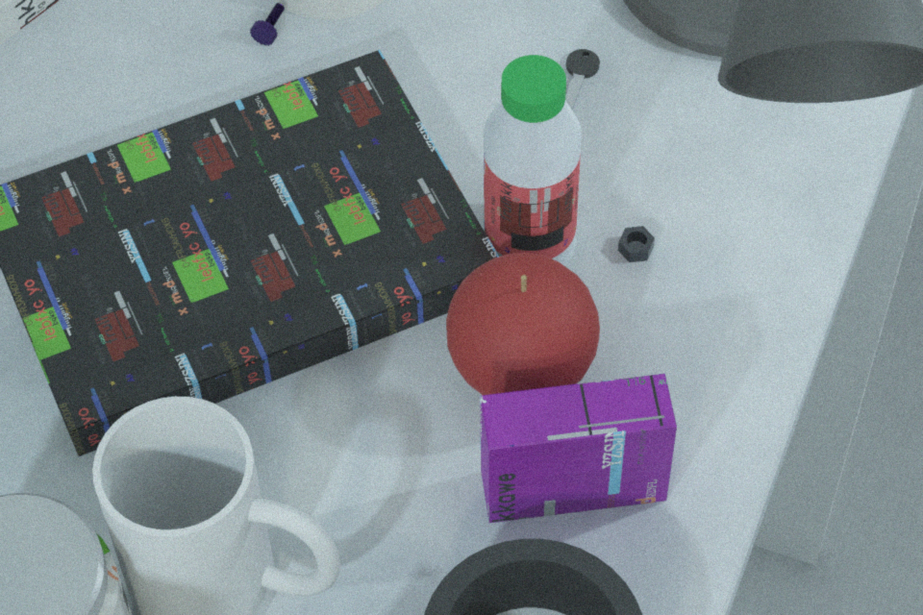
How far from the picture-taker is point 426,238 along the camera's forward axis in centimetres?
105.4

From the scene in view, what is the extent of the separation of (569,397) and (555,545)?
0.067m

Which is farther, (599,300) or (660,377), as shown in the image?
(599,300)

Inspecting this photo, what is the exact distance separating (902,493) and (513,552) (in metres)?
1.130

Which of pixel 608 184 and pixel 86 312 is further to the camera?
pixel 608 184

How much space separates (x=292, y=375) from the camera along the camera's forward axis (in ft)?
3.405

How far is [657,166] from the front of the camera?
1106 mm

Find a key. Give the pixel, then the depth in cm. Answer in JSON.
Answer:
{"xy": [580, 71], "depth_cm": 113.8}

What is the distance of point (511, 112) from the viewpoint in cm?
97.6

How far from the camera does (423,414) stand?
1024 millimetres

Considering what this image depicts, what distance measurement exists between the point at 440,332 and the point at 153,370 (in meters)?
0.143

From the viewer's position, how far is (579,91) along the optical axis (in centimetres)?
113.3

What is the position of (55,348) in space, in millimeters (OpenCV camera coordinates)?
(-196, 20, 1021)

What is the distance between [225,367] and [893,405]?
115.7cm

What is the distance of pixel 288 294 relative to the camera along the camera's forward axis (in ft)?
3.401

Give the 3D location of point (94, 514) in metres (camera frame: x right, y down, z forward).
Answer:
(-0.172, 0.097, 0.996)

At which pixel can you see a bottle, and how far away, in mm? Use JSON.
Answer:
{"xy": [532, 162], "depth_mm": 990}

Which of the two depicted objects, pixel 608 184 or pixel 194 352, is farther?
pixel 608 184

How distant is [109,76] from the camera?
114.5 centimetres
